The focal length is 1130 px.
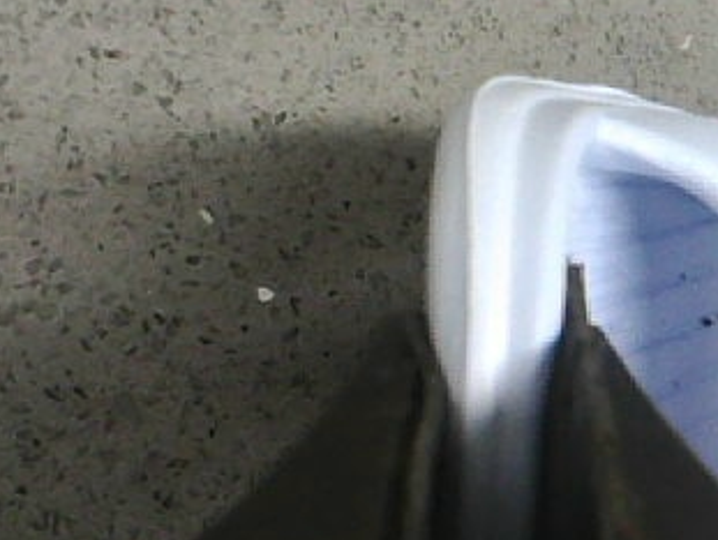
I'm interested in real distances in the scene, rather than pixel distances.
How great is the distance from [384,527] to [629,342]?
3.73 inches

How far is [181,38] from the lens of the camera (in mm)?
219

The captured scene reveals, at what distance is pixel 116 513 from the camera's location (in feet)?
0.635

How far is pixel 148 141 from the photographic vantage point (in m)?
0.211

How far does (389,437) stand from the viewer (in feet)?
0.314

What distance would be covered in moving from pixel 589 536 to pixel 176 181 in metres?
0.140

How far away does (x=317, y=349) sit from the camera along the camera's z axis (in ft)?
0.715

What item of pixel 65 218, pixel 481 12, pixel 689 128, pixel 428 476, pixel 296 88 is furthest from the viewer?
pixel 481 12

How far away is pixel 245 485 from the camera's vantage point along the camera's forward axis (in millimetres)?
205

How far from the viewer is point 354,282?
8.88 inches

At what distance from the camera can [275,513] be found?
3.28 inches

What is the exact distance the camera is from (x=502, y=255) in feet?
0.403

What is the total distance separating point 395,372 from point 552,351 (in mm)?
18

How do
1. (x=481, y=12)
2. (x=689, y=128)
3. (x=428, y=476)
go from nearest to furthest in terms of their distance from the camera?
(x=428, y=476), (x=689, y=128), (x=481, y=12)

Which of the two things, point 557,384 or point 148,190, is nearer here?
point 557,384

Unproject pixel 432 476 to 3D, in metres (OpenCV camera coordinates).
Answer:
(0.007, 0.018, 0.102)

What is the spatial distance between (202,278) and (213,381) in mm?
19

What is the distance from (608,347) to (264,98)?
0.128m

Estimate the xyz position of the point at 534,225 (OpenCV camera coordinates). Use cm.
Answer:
(2.0, -0.5, 12.6)

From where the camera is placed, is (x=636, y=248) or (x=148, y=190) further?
(x=148, y=190)

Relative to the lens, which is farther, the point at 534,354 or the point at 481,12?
the point at 481,12

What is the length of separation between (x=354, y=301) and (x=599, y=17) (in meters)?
0.108

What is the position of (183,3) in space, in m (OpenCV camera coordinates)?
(-0.034, -0.052, 0.221)
